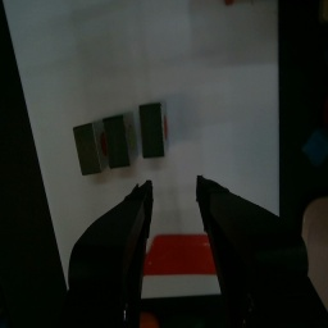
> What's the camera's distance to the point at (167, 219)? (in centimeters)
23.7 cm
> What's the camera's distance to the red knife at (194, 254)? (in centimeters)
23.3 cm
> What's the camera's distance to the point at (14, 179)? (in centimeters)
24.7 cm
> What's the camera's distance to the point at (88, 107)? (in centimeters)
22.1 cm
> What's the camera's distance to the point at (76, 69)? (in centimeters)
21.6 cm
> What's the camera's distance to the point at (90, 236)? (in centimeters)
7.9 cm
